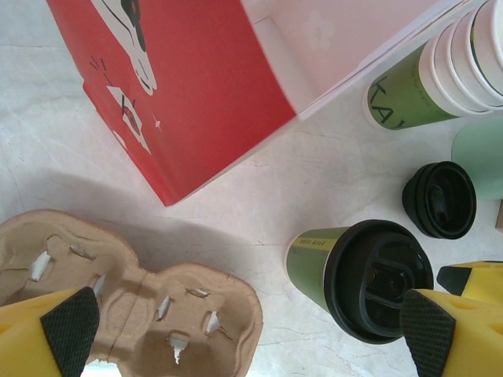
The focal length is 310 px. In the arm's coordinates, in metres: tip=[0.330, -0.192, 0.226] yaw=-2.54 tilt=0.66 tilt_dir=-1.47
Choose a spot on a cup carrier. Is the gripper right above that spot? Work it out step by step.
Cup carrier: pixel (134, 298)
Spot straight below the gripper: (171, 251)
Gap right in the image: about -0.032 m
Gap up in the image: about -0.030 m
Image right, in the arm's axes = (cos(yaw), sin(yaw)) = (cos(-2.54), sin(-2.54)) = (-0.824, -0.566)
Image up, in the arm's axes = (-sin(yaw), cos(yaw)) = (0.566, -0.824)
Move = gap right * image right + gap up * image up = -0.032 * (-0.824, -0.566) + (-0.030) * (0.566, -0.824) = (0.009, 0.043) m
Goal = tip + move = (0.330, -0.192) + (0.009, 0.043) = (0.339, -0.149) m
Distance to move = sqrt(0.009^2 + 0.043^2) = 0.044 m
Lined up (within 0.02 m)? 0.044 >= 0.02, so no
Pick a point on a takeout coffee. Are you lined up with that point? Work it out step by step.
Takeout coffee: pixel (358, 279)
Spot straight below the gripper: (171, 251)
Gap right in the image: about 0.106 m
Gap up in the image: about -0.012 m
Image right, in the arm's axes = (cos(yaw), sin(yaw)) = (cos(-2.54), sin(-2.54)) = (-0.824, -0.566)
Image up, in the arm's axes = (-sin(yaw), cos(yaw)) = (0.566, -0.824)
Move = gap right * image right + gap up * image up = 0.106 * (-0.824, -0.566) + (-0.012) * (0.566, -0.824) = (-0.094, -0.050) m
Goal = tip + move = (0.330, -0.192) + (-0.094, -0.050) = (0.236, -0.242) m
Distance to move = sqrt((-0.094)^2 + (-0.050)^2) = 0.106 m
Lined up (within 0.02 m)? 0.106 >= 0.02, so no
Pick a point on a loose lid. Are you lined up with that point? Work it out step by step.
Loose lid: pixel (440, 200)
Spot straight below the gripper: (171, 251)
Gap right in the image: about 0.309 m
Gap up in the image: about 0.050 m
Image right, in the arm's axes = (cos(yaw), sin(yaw)) = (cos(-2.54), sin(-2.54)) = (-0.824, -0.566)
Image up, in the arm's axes = (-sin(yaw), cos(yaw)) = (0.566, -0.824)
Move = gap right * image right + gap up * image up = 0.309 * (-0.824, -0.566) + 0.050 * (0.566, -0.824) = (-0.226, -0.216) m
Goal = tip + move = (0.330, -0.192) + (-0.226, -0.216) = (0.104, -0.408) m
Distance to move = sqrt((-0.226)^2 + (-0.216)^2) = 0.313 m
Lined up (within 0.02 m)? 0.313 >= 0.02, so no
